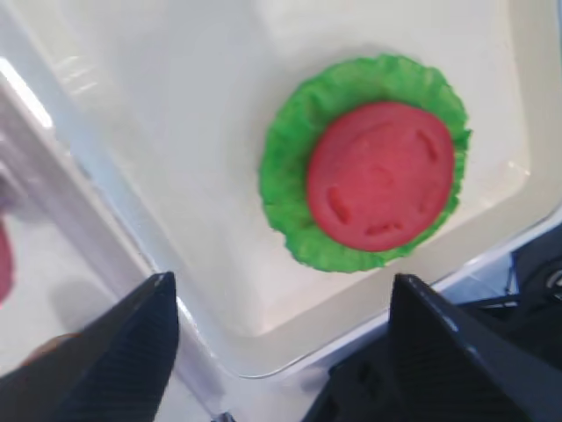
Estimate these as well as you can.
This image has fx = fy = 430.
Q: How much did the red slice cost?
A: Can't tell from the photo.
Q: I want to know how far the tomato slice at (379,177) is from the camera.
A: 21.1 cm
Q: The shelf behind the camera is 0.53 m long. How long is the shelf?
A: 0.53 m
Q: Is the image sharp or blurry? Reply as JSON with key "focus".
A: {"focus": "blurry"}
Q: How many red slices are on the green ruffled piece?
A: One
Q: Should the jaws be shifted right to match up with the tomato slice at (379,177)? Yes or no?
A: Yes
